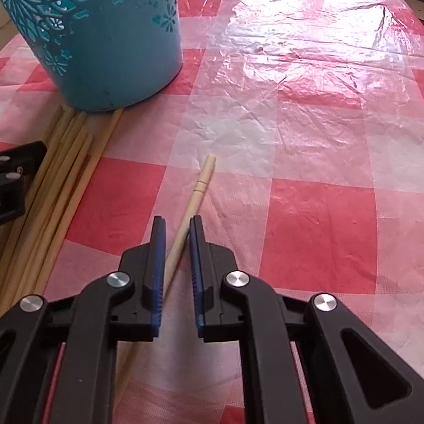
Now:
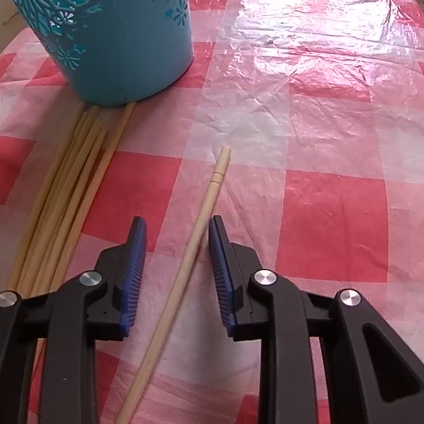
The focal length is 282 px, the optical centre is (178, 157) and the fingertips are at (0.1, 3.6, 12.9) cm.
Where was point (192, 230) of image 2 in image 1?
[174, 237]
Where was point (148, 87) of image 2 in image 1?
[135, 93]
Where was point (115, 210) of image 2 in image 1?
[99, 217]
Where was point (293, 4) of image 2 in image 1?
[286, 11]
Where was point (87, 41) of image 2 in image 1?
[74, 47]
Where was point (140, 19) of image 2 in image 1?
[126, 25]
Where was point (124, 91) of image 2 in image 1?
[110, 97]
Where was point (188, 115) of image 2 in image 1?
[175, 121]
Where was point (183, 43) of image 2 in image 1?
[172, 50]
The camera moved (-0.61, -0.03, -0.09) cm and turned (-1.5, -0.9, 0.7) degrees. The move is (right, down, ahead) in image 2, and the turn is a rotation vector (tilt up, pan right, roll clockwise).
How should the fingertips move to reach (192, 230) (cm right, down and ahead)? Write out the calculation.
In image 1: (174, 237)
Lens distortion: small
Without the rotation = (174, 237) rotated by (1.5, 0.9, -0.7) degrees = (179, 229)
Shift in x = 179 - 192 = -13 px
Pixels from centre = 179 - 178 = 1 px
Depth = (focal length * move right - pixels from centre * move ahead) / shift = (282 * (-0.61) - 1 * (-0.09)) / (-13) = (-172.02 - (-0.09)) / (-13) = -171.93 / (-13) = 13.2 cm
Right of the camera = (x - centre x) * depth / focal length = (192 - 178) * 13.2 / 282 = 0.7 cm
Down from the camera = (y - centre y) * depth / focal length = (230 - 157) * 13.2 / 282 = 3.4 cm
From the fingertips = (right, down, depth) - fingertips = (0.7, 3.4, 13.2) - (0.1, 3.6, 12.9) = (0.6, -0.2, 0.3) cm
Would the fingertips close on that exact spot? yes
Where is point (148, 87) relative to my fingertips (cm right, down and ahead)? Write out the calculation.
In image 1: (135, 93)
Lens distortion: small
Without the rotation = (135, 93) rotated by (1.5, 0.9, -0.7) degrees = (138, 86)
Shift in x = 138 - 148 = -10 px
Pixels from centre = 138 - 178 = -40 px
Depth = (focal length * move right - pixels from centre * move ahead) / shift = (282 * (-0.61) - (-40) * (-0.09)) / (-10) = (-172.02 - 3.6) / (-10) = -175.62 / (-10) = 17.6 cm
Right of the camera = (x - centre x) * depth / focal length = (148 - 178) * 17.6 / 282 = -1.9 cm
Down from the camera = (y - centre y) * depth / focal length = (87 - 157) * 17.6 / 282 = -4.4 cm
From the fingertips = (right, down, depth) - fingertips = (-1.9, -4.4, 17.6) - (0.1, 3.6, 12.9) = (-2.0, -8.0, 4.7) cm
Would the fingertips close on that exact spot? no
